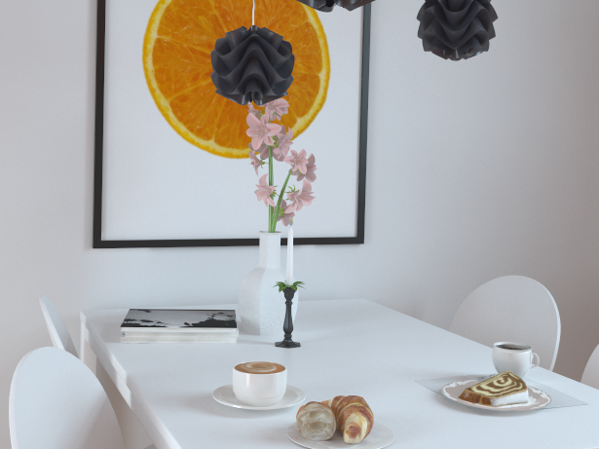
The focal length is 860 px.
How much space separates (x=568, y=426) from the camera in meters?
1.44

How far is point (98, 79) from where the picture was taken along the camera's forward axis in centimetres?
226

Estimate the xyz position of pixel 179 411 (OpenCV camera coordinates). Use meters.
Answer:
(-0.20, 0.31, 1.45)

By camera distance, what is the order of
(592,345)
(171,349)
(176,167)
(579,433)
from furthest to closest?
1. (592,345)
2. (176,167)
3. (171,349)
4. (579,433)

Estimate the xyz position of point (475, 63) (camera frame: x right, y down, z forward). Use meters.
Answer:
(0.55, -0.51, 2.70)

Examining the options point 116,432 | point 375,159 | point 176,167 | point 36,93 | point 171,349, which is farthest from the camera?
point 375,159

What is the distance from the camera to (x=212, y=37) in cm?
237

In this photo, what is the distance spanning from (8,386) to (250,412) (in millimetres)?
1058

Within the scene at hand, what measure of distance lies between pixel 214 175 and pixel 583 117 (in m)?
1.29

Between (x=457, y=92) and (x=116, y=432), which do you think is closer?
(x=116, y=432)

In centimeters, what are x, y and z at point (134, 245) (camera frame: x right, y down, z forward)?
(-45, 6, 234)

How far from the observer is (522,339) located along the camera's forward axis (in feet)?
7.81

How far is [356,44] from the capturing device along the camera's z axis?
2.53 meters

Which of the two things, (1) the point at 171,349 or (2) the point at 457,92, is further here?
(2) the point at 457,92

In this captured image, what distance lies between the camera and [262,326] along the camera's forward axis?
2041mm

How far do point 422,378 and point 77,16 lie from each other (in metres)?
1.30

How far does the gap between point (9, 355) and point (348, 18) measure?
133cm

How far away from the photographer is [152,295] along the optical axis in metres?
2.39

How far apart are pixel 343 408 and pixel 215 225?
116cm

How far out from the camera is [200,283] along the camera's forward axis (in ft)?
7.98

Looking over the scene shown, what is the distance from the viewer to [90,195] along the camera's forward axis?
2.30 meters

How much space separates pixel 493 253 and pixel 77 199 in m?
1.32

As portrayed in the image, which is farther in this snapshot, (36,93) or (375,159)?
(375,159)
